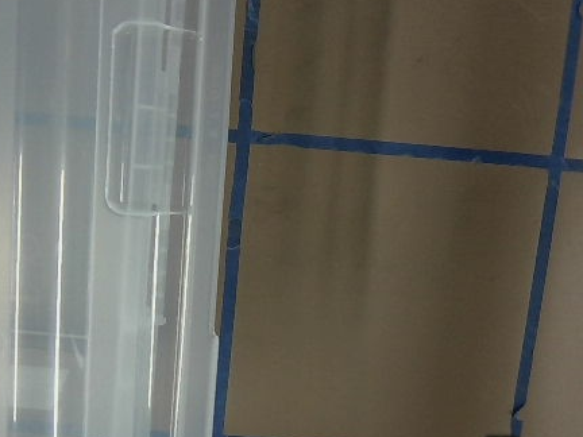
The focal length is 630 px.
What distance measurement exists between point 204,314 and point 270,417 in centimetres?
20.7

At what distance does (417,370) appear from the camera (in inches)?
19.46

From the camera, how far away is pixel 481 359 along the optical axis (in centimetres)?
49.9

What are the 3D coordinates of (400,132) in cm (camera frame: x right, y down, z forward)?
(7.9, -6.3, 47.0)

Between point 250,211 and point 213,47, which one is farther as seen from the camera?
point 250,211

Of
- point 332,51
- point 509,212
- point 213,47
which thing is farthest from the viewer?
point 509,212

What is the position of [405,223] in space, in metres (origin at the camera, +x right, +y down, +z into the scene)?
(0.085, 0.004, 0.479)

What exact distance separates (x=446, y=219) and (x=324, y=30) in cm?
16.6

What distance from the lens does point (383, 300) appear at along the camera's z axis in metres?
0.485

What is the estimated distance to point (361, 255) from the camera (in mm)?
478

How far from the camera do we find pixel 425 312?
489mm

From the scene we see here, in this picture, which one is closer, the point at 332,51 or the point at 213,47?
the point at 213,47

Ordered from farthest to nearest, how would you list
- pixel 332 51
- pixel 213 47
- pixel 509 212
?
pixel 509 212 → pixel 332 51 → pixel 213 47

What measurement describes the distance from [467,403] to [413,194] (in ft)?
0.563

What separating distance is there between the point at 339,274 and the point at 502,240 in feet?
0.414

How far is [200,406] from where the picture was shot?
315mm

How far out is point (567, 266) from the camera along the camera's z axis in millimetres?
497

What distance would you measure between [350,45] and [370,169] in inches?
3.57

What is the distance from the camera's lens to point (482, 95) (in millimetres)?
474

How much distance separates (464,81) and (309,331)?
0.217 meters

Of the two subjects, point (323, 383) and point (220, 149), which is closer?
point (220, 149)

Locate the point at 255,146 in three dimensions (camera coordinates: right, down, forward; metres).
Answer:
(-0.026, -0.053, 0.459)

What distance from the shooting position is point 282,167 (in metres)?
0.463
